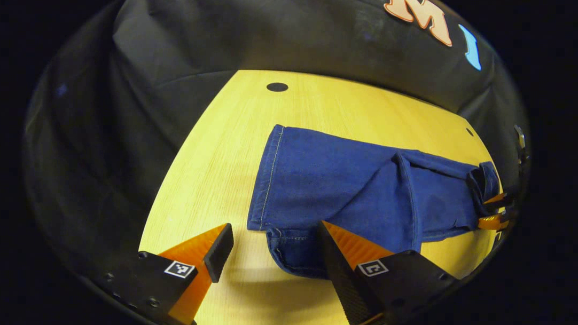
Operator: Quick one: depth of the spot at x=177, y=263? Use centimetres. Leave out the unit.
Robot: 5.9
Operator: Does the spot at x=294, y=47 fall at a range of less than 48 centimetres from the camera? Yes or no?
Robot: yes
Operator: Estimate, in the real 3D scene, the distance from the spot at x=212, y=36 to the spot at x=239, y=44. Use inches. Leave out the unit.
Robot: 2.6
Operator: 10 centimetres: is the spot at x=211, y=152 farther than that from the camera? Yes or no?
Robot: yes
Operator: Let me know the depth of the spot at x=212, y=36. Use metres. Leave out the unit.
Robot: 0.247
